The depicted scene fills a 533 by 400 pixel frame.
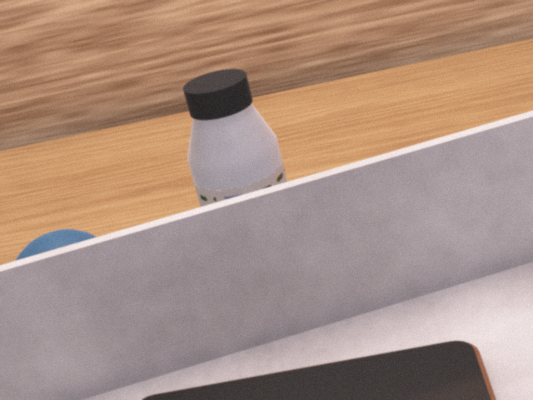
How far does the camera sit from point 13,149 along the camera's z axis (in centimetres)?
75.6

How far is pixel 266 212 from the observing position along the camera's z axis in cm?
39.6

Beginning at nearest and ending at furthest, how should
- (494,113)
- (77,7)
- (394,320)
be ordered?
(394,320) → (494,113) → (77,7)

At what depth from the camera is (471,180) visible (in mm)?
409

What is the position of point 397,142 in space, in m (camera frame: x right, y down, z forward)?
(0.085, -0.037, 0.598)

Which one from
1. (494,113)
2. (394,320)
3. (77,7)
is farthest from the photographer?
(77,7)

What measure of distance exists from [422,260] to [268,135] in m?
0.091

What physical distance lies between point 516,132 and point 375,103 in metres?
0.268

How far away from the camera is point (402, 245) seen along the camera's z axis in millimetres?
415

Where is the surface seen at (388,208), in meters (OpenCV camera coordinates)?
(0.054, 0.004, 0.406)

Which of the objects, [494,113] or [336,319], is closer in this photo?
[336,319]

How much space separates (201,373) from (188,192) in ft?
0.677

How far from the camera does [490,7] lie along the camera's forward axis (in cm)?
72.9

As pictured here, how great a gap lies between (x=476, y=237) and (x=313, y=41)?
35.6 centimetres

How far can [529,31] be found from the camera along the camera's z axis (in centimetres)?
73.7

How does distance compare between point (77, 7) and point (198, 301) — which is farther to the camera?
point (77, 7)

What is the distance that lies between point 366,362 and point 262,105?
37.0cm

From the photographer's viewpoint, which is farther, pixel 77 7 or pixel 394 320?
pixel 77 7

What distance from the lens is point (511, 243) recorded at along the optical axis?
42.6cm

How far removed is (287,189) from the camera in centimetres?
39.3

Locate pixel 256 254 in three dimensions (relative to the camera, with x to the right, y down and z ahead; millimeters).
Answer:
(-5, 24, 402)

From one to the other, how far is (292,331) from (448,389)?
0.091 metres

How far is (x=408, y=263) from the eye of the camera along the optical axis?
419 mm
